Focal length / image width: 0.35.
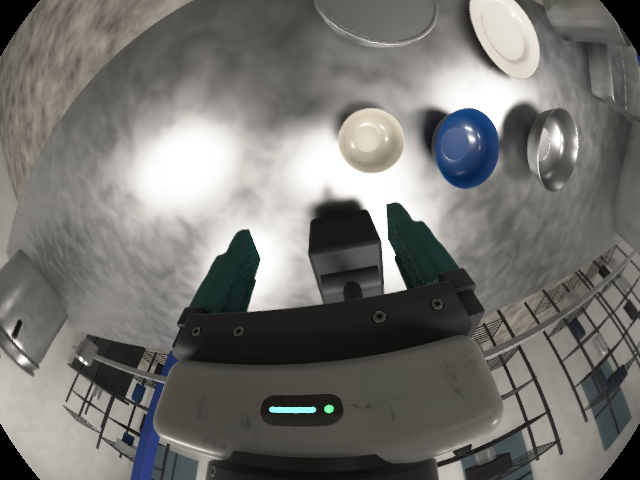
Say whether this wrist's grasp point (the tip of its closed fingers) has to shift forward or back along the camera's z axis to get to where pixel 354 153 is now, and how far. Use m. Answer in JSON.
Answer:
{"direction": "forward", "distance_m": 0.147}

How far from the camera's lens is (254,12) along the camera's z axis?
0.607ft

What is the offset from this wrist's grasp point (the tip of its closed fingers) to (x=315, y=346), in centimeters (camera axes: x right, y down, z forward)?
(-0.1, 3.3, -9.9)

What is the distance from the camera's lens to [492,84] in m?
0.226

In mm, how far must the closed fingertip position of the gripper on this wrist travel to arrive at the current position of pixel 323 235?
160

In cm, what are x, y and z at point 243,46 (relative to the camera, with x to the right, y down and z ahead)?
(-10.8, -27.3, 21.6)

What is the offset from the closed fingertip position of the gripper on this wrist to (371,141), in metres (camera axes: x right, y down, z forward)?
(0.075, -0.137, 0.140)

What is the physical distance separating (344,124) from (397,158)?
0.280 ft

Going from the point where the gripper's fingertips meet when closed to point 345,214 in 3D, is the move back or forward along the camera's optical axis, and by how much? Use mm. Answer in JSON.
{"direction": "forward", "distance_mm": 199}

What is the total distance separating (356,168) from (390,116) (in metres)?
0.085

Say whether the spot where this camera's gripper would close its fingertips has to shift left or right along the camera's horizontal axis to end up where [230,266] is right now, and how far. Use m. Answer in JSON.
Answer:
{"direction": "left", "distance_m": 0.048}

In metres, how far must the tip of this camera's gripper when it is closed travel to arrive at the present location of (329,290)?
0.161

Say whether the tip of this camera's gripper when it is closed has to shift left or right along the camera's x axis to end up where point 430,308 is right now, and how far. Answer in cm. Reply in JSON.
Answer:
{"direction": "right", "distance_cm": 3.2}

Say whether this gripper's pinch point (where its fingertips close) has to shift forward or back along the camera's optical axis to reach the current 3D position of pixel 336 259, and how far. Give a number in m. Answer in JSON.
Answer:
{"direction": "forward", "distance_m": 0.138}

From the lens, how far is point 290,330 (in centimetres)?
6.1

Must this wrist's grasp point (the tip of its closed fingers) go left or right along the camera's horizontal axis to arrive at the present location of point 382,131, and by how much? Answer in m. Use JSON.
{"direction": "right", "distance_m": 0.090}

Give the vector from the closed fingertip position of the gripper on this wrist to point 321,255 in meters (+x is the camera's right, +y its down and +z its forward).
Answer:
(0.002, 0.025, 0.134)

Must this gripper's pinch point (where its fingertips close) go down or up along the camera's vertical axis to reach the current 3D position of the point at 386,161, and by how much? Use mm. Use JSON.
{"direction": "up", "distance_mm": 106}

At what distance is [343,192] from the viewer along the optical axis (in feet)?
1.132

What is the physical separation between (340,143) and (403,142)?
0.085 meters
